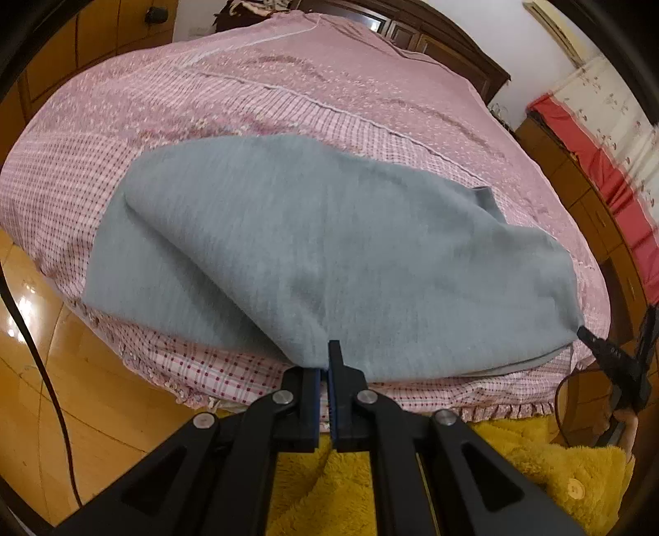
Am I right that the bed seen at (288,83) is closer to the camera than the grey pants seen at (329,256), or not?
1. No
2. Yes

1

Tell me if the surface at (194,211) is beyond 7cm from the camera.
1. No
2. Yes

2

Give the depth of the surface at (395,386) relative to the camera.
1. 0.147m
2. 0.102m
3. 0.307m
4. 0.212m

1

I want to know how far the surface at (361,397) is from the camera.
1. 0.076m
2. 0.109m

1

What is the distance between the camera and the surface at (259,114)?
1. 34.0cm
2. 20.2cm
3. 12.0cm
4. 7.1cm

2

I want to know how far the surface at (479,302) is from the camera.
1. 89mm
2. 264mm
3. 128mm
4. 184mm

4

